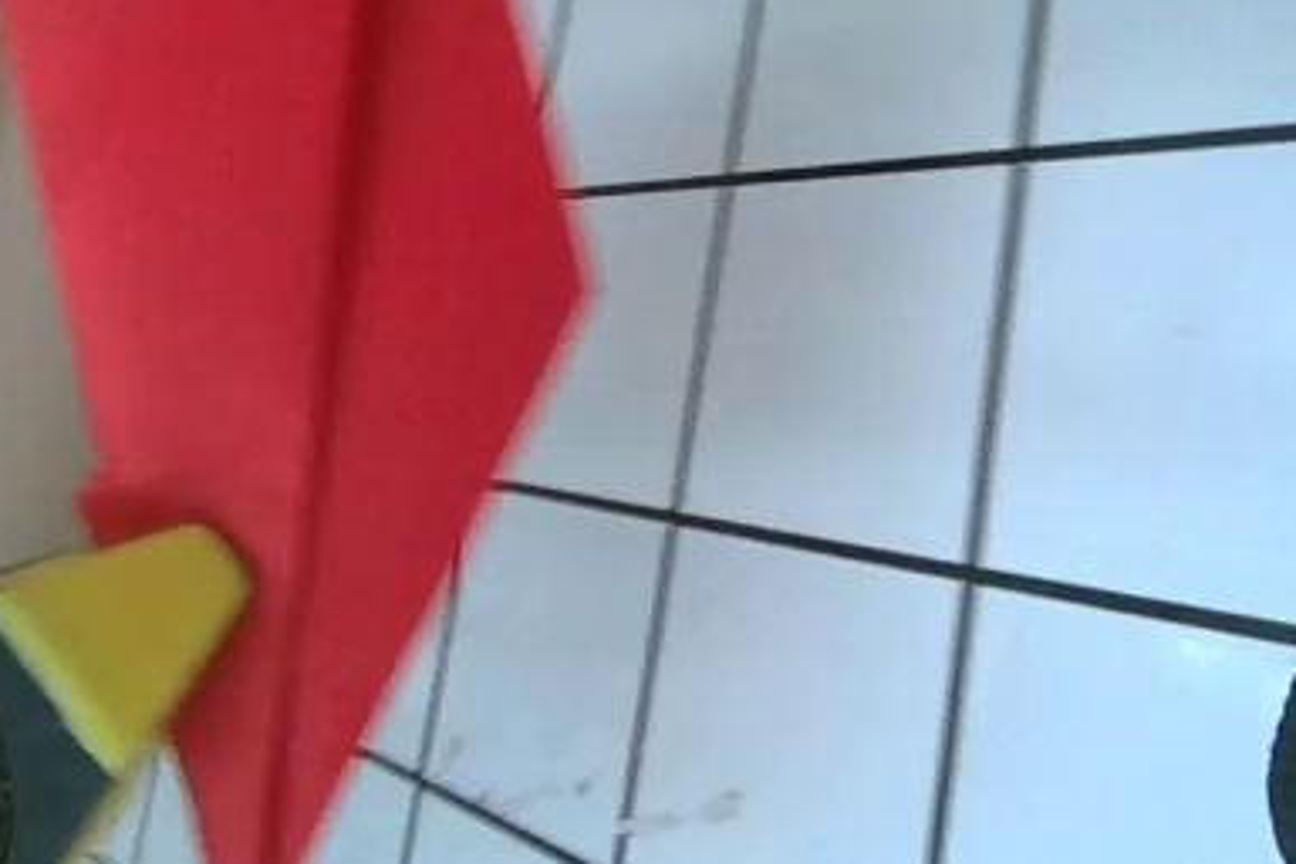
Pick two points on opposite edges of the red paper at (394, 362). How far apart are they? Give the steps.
Actual span ~ 8.4 cm
Endpoints: (93, 417), (561, 332)
Span in pixels = sqrt((561 - 93)**2 + (417 - 332)**2) = 476 px
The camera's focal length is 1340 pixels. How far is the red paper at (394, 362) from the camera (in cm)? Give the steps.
Distance from the camera = focal length * actual span / span in pixels = 1340 * 8.4 / 476 = 23.6 cm
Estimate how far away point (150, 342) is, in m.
0.23
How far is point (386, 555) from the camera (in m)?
0.24
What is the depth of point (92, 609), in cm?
21.3
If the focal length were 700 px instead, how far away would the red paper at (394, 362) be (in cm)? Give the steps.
Distance from the camera = focal length * actual span / span in pixels = 700 * 8.4 / 476 = 12.4 cm
